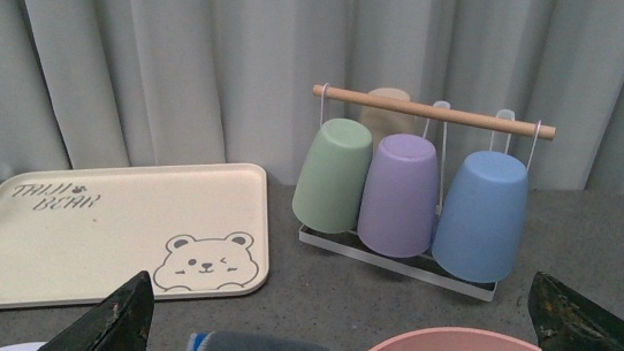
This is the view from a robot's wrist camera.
how far do the fingers have to go forward to get to the cup rack seen at (434, 112) Approximately 380 mm
How big is the sideways gap from the hand to the cup rack seen at (434, 112), and which way? Right 139 mm
